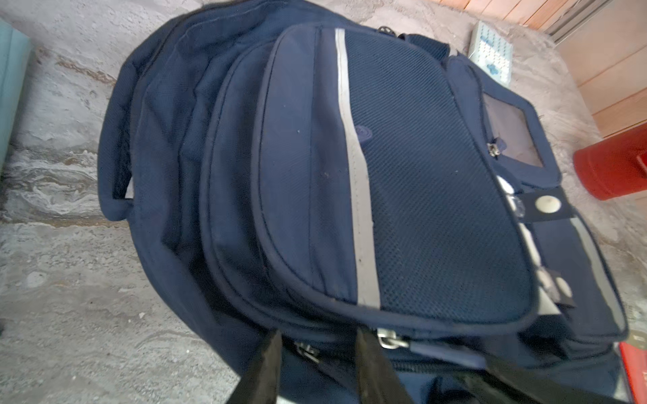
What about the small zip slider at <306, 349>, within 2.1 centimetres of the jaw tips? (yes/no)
Yes.

